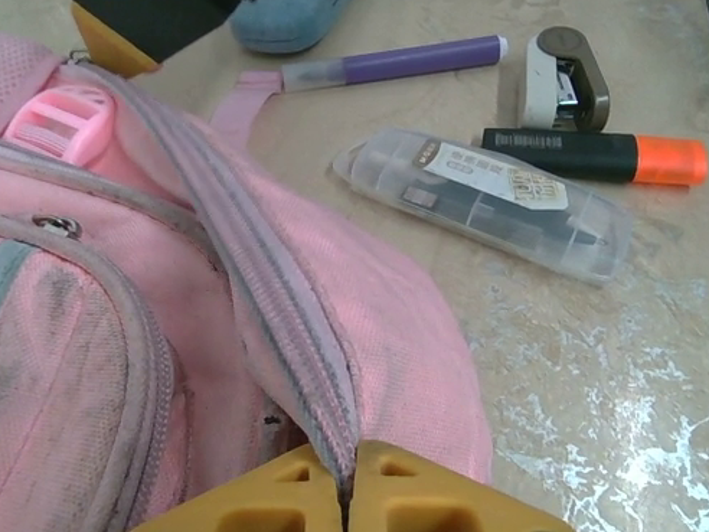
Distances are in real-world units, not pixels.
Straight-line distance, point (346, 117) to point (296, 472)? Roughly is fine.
260 millimeters.
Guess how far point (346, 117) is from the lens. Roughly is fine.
316 millimeters.
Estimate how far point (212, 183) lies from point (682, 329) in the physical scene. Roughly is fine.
210 millimeters.
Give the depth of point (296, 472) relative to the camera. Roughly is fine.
81 millimeters.
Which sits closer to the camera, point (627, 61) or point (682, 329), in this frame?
Point (682, 329).
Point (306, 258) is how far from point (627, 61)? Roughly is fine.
311 millimeters.
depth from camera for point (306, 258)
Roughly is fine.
111 millimeters.
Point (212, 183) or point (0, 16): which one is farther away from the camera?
Point (0, 16).
